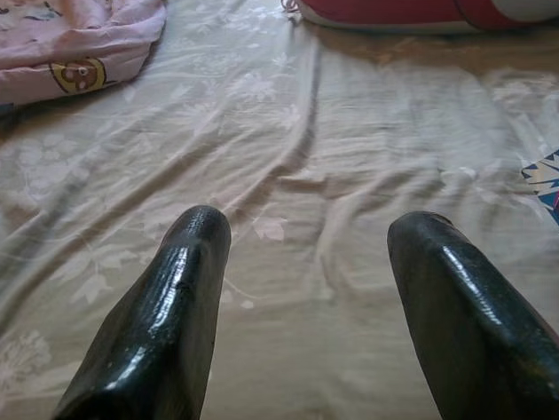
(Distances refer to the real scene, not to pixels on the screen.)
[request] How far is the point at (53,54) located from the point at (444,162)?
[reply] 22.1 inches
[request] Depth of the point at (53,54) from the viewer?
[reply] 20.2 inches
[request] Please tell me the depth of the point at (271,249) as seen from the camera.
[reply] 13.9 inches
